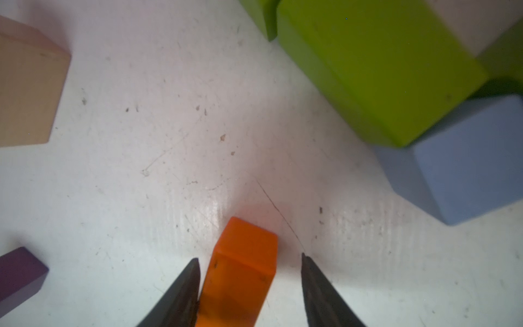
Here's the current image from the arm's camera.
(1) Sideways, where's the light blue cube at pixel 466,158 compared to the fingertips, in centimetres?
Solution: Something like 7.1 centimetres to the right.
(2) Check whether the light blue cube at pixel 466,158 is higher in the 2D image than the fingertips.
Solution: Yes.
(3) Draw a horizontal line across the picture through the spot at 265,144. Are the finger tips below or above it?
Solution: In the picture, the finger tips are below the spot at 265,144.
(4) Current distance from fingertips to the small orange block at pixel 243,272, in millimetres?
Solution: About 17 millimetres straight-line.
